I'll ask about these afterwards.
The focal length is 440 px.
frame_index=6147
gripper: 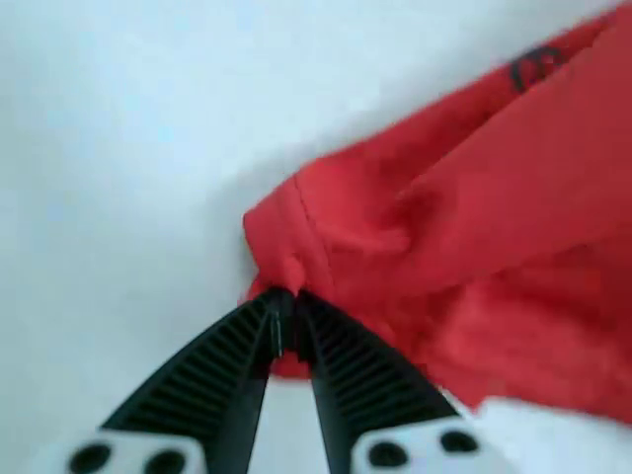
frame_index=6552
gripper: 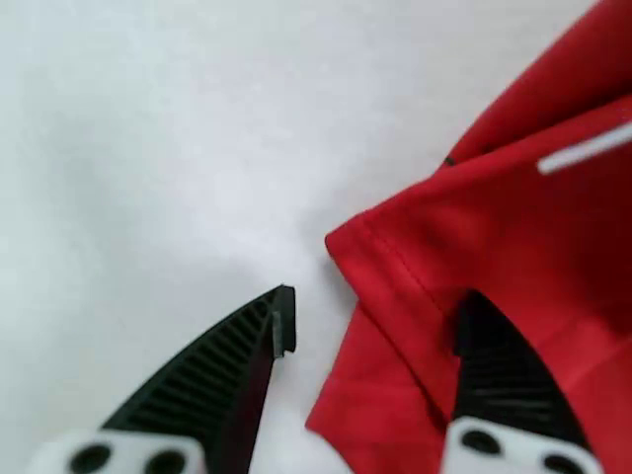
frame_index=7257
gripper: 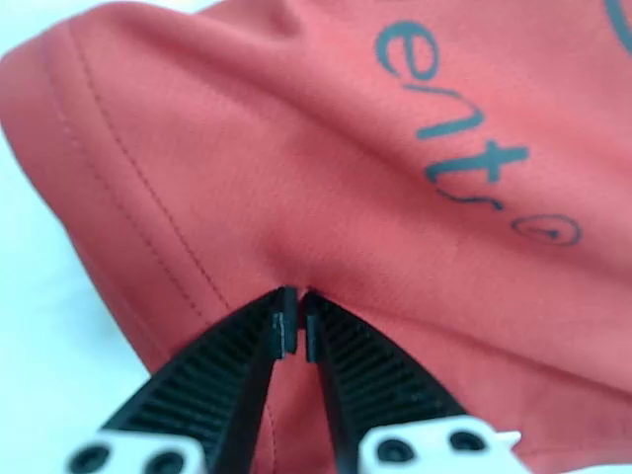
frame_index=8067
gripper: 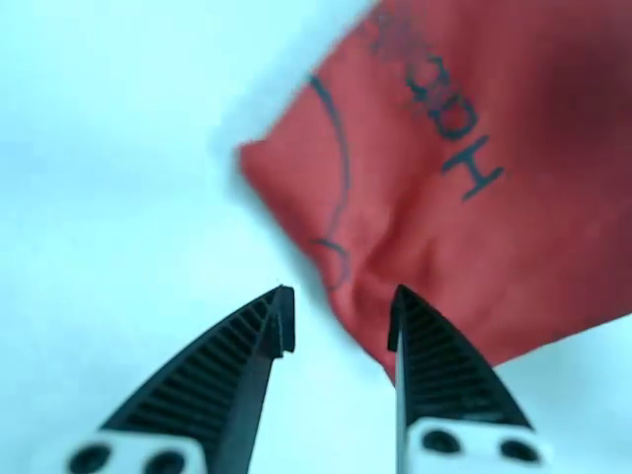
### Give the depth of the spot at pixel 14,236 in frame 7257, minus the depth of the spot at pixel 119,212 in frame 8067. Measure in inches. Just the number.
-2.8

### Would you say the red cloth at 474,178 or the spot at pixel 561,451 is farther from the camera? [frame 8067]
spot at pixel 561,451

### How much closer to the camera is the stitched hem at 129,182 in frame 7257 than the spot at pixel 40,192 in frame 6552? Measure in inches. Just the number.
2.6

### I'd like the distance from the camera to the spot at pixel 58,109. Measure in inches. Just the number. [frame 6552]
6.8

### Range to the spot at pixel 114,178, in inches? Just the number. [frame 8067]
7.4

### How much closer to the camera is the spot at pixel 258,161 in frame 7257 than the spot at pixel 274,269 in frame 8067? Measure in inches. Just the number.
3.5

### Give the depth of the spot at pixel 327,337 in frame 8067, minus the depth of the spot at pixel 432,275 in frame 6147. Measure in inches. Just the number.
3.1

